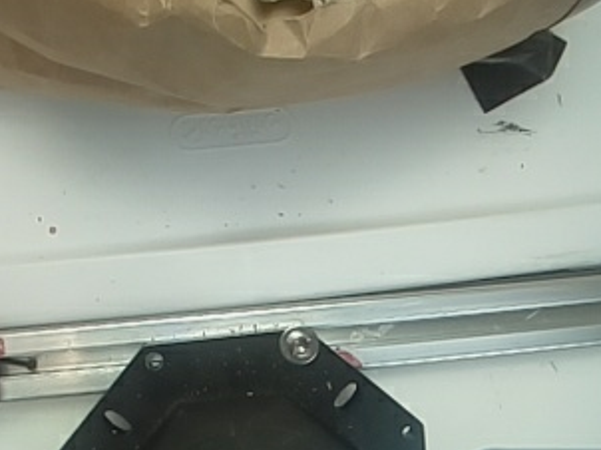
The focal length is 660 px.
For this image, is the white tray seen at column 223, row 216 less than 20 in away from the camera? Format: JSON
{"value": true}
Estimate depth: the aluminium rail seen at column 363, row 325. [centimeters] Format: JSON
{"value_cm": 29.4}
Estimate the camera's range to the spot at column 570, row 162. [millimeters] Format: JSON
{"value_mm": 314}
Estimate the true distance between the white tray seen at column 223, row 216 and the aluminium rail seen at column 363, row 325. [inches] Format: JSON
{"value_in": 3.0}
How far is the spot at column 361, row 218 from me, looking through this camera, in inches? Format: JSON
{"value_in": 11.7}
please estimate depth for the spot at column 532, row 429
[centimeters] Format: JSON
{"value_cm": 30.9}
